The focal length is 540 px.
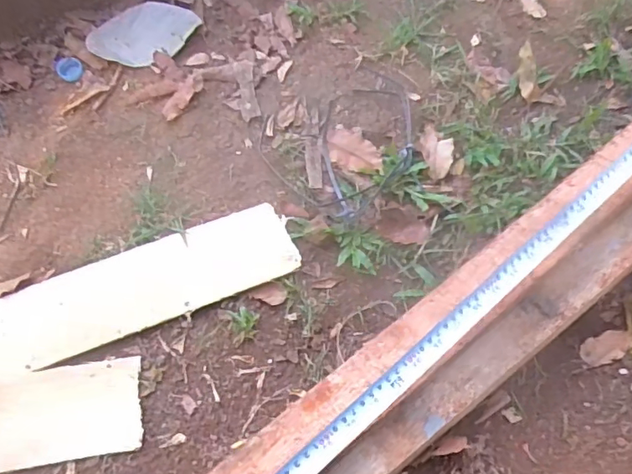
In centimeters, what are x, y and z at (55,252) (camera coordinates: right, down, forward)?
(-30.7, 1.8, 63.0)

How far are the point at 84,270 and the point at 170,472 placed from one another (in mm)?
244

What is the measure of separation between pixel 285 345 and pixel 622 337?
1.191 ft

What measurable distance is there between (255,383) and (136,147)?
34.1 cm

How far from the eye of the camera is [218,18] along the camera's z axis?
787 millimetres

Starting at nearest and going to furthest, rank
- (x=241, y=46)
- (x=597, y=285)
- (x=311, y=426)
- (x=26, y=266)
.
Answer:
1. (x=311, y=426)
2. (x=597, y=285)
3. (x=26, y=266)
4. (x=241, y=46)

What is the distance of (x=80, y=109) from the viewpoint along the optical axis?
2.366ft

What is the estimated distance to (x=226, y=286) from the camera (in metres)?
0.600

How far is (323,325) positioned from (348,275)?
0.224ft

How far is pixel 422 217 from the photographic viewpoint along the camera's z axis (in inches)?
24.97

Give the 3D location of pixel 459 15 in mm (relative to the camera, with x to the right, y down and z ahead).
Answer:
(203, -312, 775)

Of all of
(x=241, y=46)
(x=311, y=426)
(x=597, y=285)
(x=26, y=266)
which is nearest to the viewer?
(x=311, y=426)

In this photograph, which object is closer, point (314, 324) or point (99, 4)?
point (314, 324)

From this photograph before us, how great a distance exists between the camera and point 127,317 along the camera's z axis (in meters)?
0.583

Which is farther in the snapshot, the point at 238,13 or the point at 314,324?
the point at 238,13

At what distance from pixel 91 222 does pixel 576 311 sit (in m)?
0.549

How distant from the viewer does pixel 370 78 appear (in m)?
0.733

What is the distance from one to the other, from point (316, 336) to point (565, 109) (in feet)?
1.454

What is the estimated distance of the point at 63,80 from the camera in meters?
0.739

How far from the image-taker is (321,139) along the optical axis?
27.10 inches

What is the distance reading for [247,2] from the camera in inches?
31.61

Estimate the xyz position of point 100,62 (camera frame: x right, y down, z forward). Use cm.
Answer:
(-30.0, -24.1, 75.1)

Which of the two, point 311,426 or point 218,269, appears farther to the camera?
point 218,269
